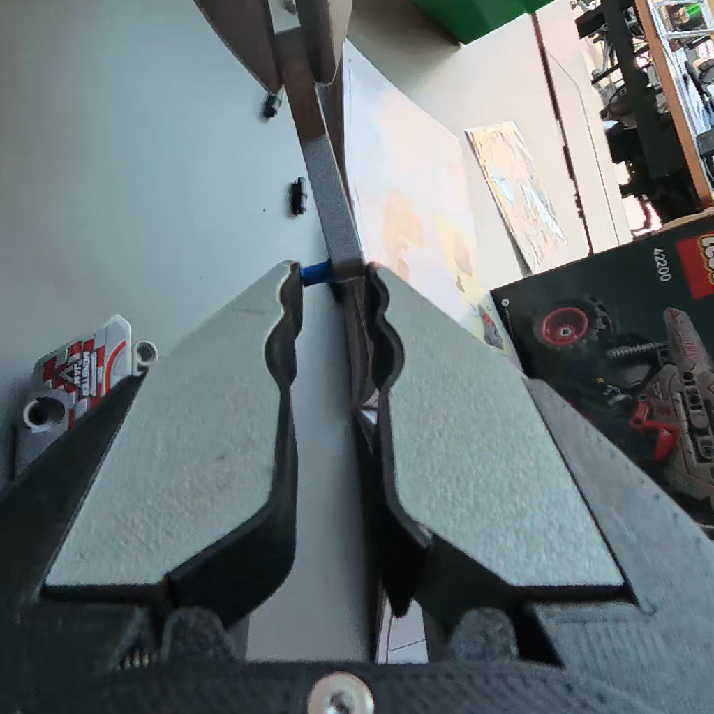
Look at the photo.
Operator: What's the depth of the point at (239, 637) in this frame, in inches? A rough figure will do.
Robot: 7
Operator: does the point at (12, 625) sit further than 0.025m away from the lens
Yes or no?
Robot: yes
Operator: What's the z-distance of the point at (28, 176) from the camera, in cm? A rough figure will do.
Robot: 15
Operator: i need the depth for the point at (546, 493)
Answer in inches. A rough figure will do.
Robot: 3
